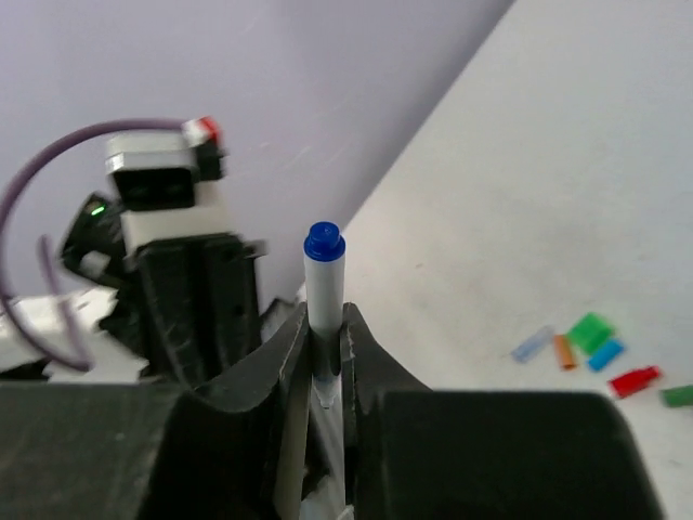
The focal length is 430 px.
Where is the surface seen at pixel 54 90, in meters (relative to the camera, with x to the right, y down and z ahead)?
(-0.430, -0.259, 0.616)

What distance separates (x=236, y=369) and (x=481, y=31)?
86.3cm

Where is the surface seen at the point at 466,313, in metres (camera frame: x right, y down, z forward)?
(0.137, 0.054, 0.486)

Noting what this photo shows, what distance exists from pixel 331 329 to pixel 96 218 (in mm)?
239

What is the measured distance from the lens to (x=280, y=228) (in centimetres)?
82.9

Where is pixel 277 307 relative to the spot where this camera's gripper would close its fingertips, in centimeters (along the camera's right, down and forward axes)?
(-14.1, 7.0, 75.4)

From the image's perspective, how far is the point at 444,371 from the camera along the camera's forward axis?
0.471 m

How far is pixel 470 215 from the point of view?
1.835 feet

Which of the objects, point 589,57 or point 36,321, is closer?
point 36,321

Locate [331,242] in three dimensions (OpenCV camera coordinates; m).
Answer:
(-0.004, -0.006, 0.105)

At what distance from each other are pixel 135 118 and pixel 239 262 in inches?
21.80

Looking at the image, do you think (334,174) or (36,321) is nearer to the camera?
(36,321)

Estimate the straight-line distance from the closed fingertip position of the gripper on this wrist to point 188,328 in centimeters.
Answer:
11.0

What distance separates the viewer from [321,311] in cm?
11.9

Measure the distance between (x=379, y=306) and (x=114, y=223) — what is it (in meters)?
0.400

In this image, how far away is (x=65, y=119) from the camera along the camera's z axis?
2.089 ft

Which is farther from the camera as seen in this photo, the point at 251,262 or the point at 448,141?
the point at 448,141

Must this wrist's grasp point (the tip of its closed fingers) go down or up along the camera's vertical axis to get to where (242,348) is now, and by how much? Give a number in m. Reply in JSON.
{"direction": "down", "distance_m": 0.028}

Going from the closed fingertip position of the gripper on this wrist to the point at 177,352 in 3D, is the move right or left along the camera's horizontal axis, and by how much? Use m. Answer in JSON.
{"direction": "left", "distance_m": 0.082}

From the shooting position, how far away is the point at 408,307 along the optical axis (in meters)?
0.569

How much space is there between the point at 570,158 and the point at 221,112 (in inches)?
20.96

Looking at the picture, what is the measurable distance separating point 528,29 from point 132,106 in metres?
0.629

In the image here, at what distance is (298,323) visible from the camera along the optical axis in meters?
0.122

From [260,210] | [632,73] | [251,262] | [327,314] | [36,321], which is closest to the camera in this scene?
[327,314]

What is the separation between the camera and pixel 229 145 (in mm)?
731

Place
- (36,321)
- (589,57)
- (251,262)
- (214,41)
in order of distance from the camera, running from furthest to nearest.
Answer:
(214,41) > (589,57) > (36,321) > (251,262)

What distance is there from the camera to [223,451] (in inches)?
2.03
